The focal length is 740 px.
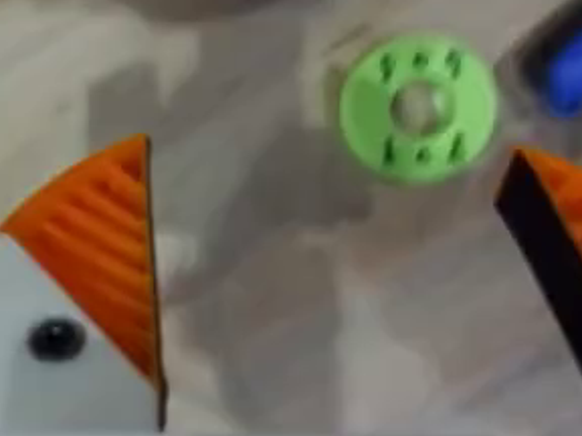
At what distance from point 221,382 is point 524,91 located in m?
0.260

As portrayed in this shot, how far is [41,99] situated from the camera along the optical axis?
44.0 cm

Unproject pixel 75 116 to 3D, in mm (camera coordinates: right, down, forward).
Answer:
(-134, -64, 444)

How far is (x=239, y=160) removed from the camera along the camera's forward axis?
46.1 centimetres

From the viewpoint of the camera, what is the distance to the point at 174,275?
0.458 m

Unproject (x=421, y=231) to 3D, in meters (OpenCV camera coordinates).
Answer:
(0.078, 0.008, 0.481)

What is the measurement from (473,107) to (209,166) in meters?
0.167

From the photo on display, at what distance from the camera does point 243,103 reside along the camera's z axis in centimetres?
46.0

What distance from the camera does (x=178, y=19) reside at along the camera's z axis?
17.76 inches

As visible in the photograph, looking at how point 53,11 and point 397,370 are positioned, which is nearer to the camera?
point 53,11

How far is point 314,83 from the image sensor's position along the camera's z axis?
1.530 feet

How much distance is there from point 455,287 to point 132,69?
0.794 ft

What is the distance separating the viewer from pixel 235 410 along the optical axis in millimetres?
468

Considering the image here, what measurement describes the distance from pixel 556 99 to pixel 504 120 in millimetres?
31

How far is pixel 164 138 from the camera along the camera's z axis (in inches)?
17.83

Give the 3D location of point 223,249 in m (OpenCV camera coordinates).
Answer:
(-0.043, 0.020, 0.462)

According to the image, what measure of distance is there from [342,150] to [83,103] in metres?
0.164

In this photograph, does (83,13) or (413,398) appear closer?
(83,13)

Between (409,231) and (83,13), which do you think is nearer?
(83,13)

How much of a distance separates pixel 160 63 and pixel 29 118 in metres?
0.090

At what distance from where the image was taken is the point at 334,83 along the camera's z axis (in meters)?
0.468
